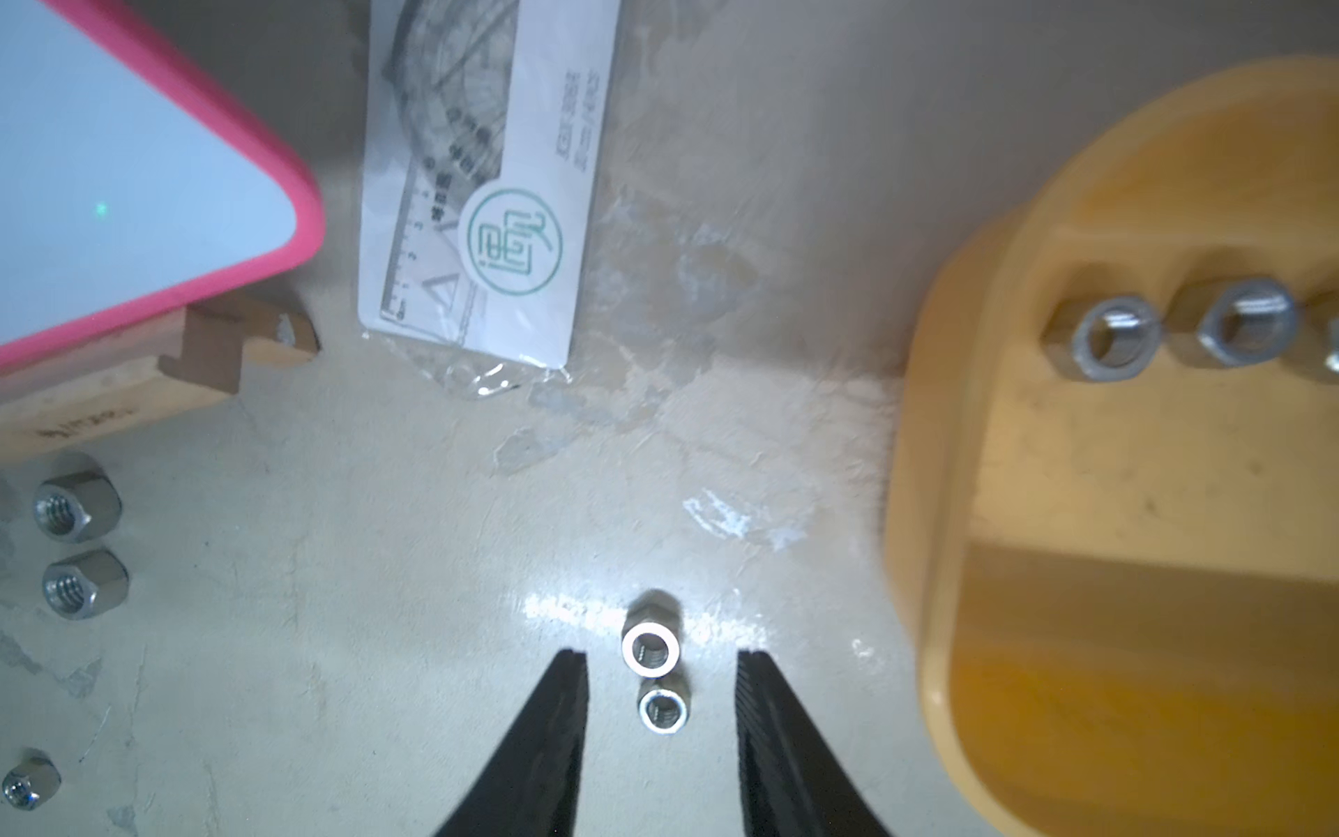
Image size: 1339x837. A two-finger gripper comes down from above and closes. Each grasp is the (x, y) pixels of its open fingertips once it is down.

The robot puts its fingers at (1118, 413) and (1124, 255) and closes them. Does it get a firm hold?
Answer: Yes

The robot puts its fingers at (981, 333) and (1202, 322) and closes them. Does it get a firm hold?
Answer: No

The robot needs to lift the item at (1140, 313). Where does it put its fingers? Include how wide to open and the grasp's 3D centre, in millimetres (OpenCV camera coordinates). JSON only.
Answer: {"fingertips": [[1089, 407], [1091, 269]], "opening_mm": 41, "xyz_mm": [136, -22, 148]}

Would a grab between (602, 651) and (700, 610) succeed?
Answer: Yes

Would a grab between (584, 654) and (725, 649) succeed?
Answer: Yes

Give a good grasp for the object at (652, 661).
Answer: [[596, 624], [706, 650]]

